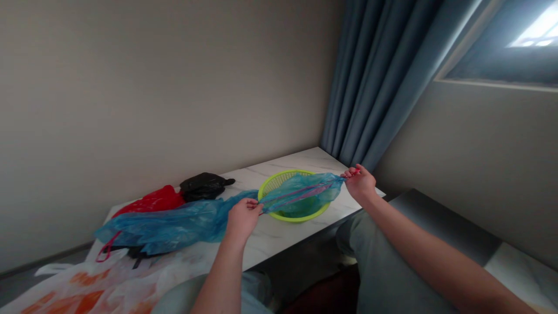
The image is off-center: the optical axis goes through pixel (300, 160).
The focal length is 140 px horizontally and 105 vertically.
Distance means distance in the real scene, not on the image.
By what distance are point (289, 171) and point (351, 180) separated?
24.0 cm

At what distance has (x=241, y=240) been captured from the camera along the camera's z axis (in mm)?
288

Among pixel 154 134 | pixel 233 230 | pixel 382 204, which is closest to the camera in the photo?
pixel 233 230

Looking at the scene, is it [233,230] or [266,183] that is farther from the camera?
[266,183]

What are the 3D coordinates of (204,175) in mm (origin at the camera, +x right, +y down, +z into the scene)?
(-472, 96, 674)

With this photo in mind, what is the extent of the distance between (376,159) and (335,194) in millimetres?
429

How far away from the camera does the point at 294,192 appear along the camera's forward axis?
0.424 meters

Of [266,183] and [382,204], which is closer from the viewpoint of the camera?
[382,204]

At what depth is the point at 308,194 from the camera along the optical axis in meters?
0.408

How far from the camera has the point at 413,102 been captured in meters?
0.453

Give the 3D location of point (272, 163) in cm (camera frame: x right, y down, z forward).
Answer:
(-17.2, 1.5, 88.1)

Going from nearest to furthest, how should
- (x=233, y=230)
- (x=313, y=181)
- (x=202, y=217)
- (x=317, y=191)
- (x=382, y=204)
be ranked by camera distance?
(x=233, y=230) → (x=382, y=204) → (x=317, y=191) → (x=313, y=181) → (x=202, y=217)

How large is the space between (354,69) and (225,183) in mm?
849

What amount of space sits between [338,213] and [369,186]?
13.80 inches

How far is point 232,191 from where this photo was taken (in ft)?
2.381

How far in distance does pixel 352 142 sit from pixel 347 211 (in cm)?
46.4

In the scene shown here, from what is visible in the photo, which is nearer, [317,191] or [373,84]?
[317,191]

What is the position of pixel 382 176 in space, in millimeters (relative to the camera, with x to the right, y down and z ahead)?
(448, 112, 745)

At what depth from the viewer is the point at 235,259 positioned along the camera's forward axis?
10.34 inches

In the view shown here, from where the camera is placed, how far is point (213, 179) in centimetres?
66.9

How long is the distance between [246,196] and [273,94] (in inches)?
27.69

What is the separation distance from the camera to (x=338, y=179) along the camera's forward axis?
419 millimetres

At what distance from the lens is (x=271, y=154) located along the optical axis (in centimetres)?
83.1
